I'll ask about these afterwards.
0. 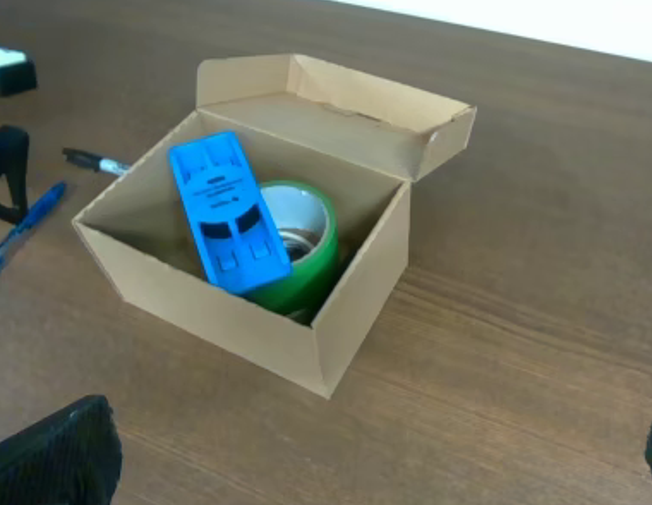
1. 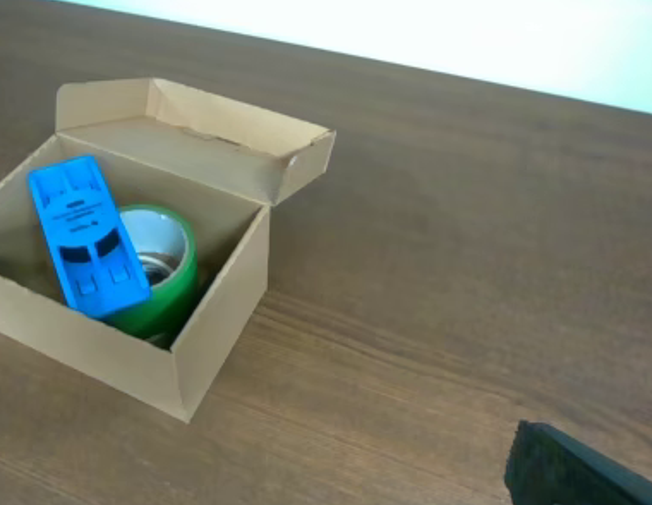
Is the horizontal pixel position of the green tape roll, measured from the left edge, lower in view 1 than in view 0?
Yes.
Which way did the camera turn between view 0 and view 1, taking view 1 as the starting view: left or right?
Left.
